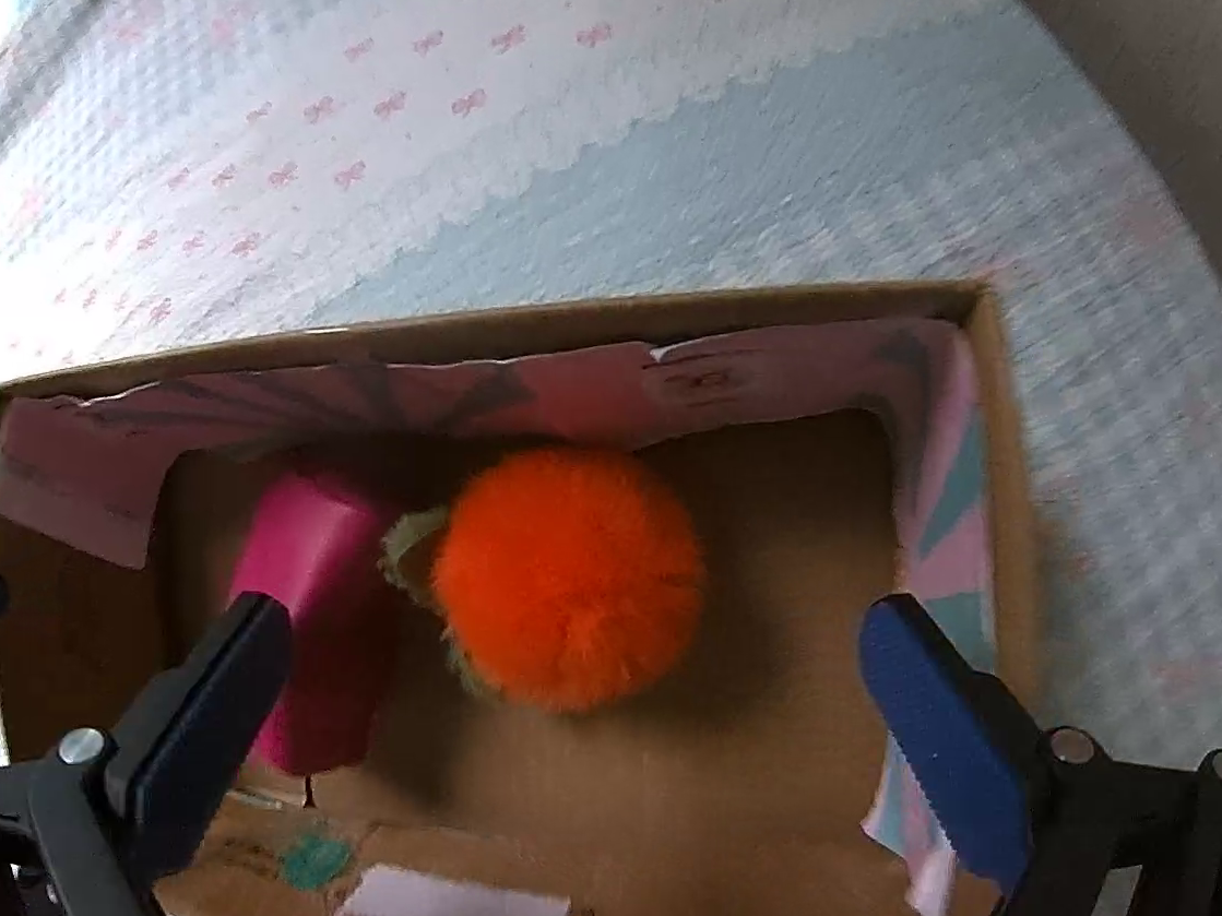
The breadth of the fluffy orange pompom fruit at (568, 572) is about 7.0 centimeters.
